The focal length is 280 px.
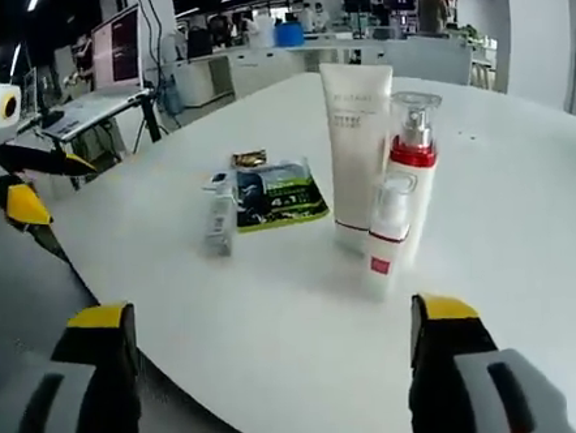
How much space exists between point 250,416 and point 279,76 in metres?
2.87

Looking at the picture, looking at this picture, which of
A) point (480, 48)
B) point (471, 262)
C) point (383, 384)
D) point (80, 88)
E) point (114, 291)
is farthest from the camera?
point (480, 48)

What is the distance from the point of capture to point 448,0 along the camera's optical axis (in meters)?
3.33

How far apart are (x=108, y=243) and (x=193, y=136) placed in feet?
1.23

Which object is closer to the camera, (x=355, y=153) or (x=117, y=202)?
(x=355, y=153)

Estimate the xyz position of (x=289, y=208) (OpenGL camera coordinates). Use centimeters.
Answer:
(0.3, 1.1, -35.6)

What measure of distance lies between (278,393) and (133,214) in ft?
1.12

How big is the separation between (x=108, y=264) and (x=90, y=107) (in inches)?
21.72

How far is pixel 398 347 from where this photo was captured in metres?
0.20

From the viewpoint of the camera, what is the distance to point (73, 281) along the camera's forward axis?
279mm

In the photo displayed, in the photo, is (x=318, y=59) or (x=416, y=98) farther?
(x=318, y=59)

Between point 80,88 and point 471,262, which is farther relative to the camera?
point 80,88

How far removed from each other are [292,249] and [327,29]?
564.4 cm

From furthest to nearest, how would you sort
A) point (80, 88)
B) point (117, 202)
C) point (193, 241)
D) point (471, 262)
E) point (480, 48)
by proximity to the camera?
point (480, 48)
point (80, 88)
point (117, 202)
point (193, 241)
point (471, 262)

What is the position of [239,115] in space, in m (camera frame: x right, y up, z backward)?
(-0.133, 0.276, -0.708)

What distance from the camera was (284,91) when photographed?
0.87 metres

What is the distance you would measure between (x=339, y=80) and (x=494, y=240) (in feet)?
0.85

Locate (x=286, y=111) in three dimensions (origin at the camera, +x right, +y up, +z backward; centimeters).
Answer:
(-0.4, 27.4, -68.3)

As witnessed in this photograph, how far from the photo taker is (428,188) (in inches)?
7.87

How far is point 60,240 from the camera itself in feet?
1.13

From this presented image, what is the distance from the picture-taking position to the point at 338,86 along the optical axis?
199 mm

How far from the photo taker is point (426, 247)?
276 mm

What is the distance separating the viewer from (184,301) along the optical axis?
0.26m
